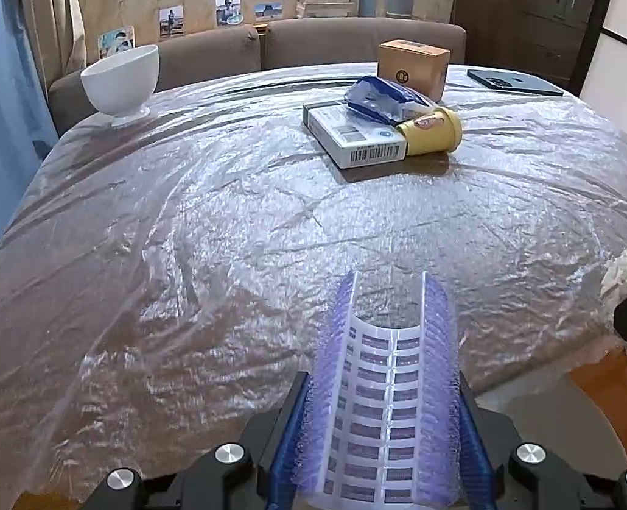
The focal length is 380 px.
Length of the straight line joining the curved purple plastic tray at (385,379) and the spot at (237,47)?
[A] 150 centimeters [B] 278 centimeters
Answer: A
Is the curved purple plastic tray at (385,379) less than 6.5 centimeters away from where the picture was taken?
[A] Yes [B] No
Answer: B
So how far away from us is the spot at (237,47) in this picture?
[A] 130 centimeters [B] 81 centimeters
Answer: A
